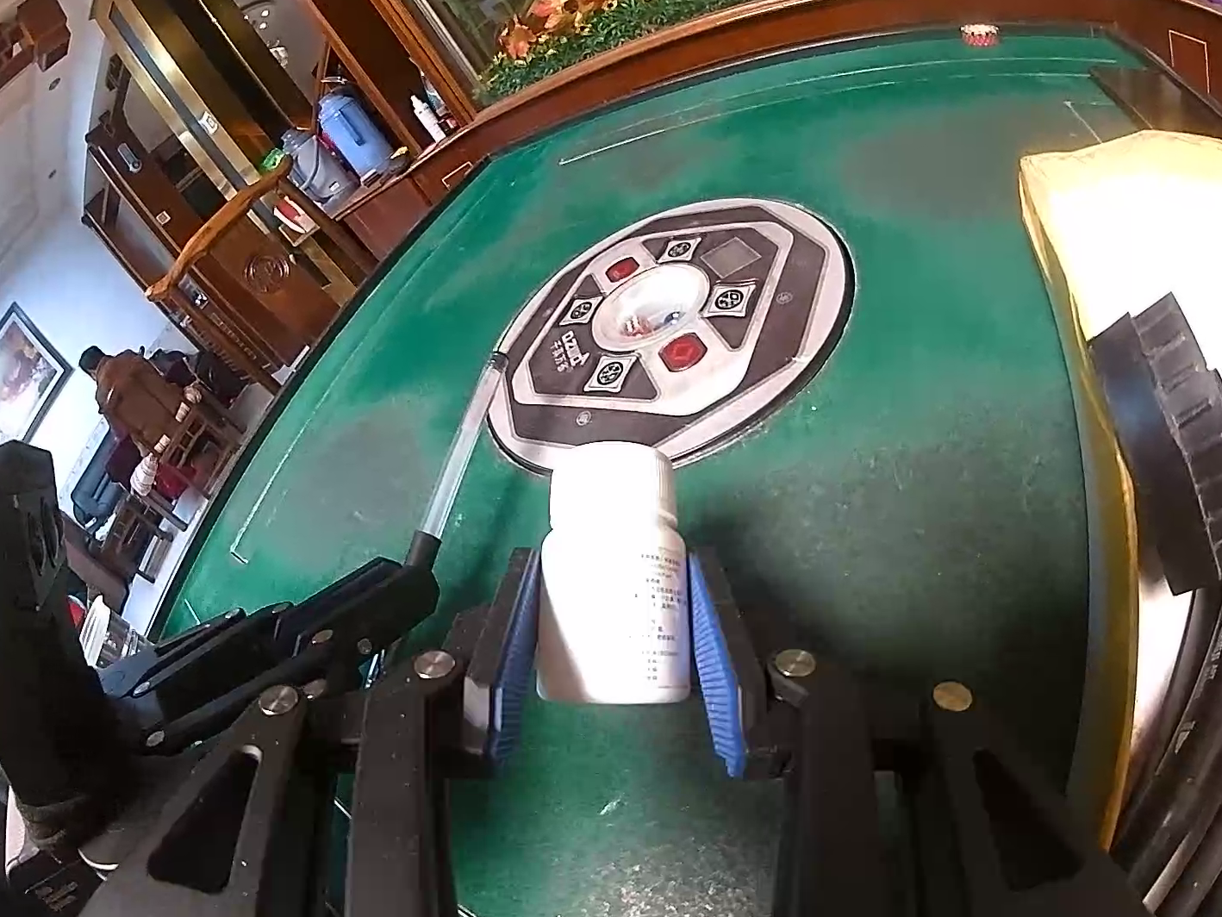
Question: the white plastic bottle at 613,584, width
Roughly is fine.
Answer: 31 millimeters

Question: Where along the depth axis is the white plastic bottle at 613,584, counting from the camera? Roughly is fine.
Answer: 104 millimeters

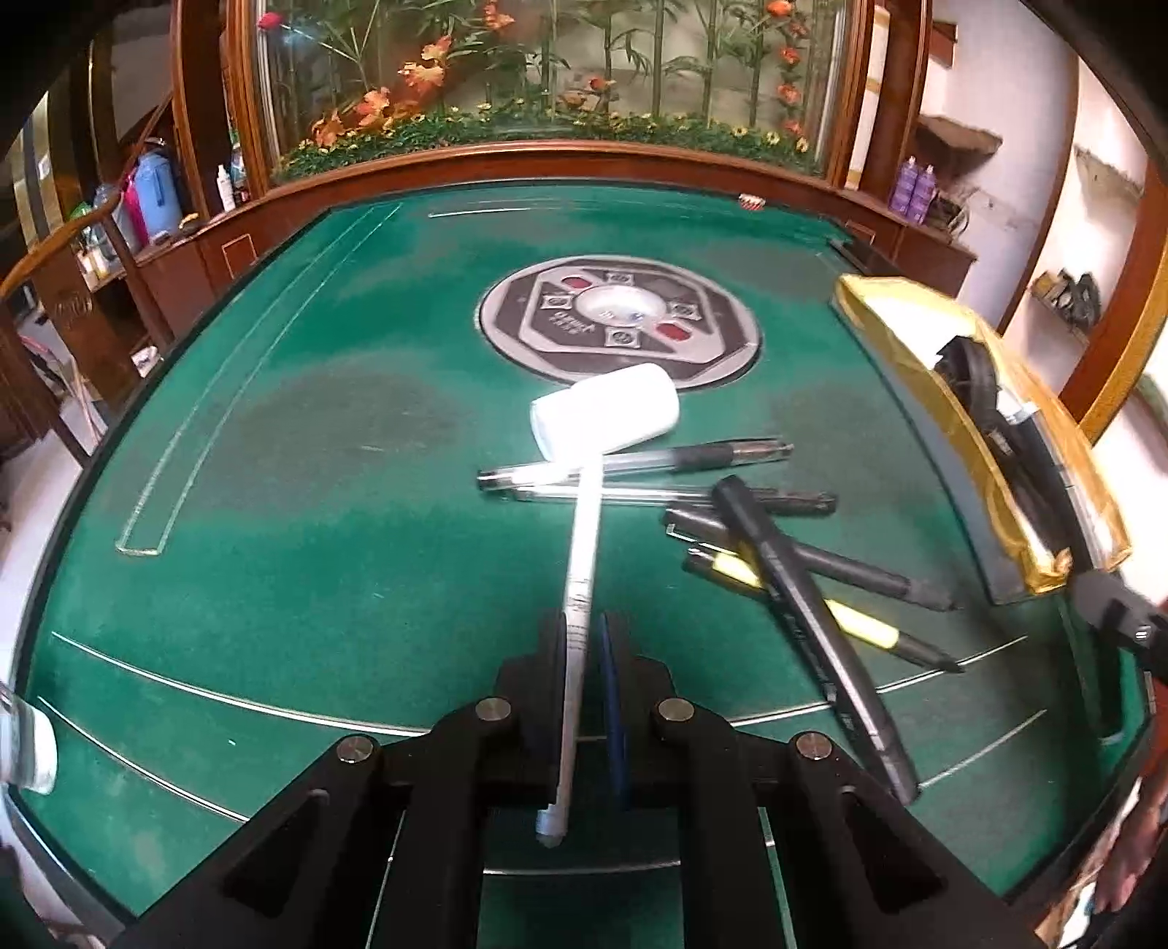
Question: the white plastic cylinder at 605,420, width
Roughly is fine.
Answer: 34 millimeters

Question: Where along the depth axis is the white plastic cylinder at 605,420, counting from the camera? Roughly is fine.
Answer: 177 millimeters

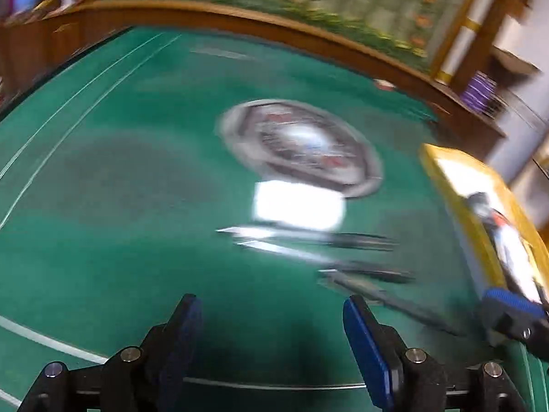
Question: Where along the depth axis is the cup at 299,206, counting from the camera? Roughly is fine.
Answer: 241 millimeters

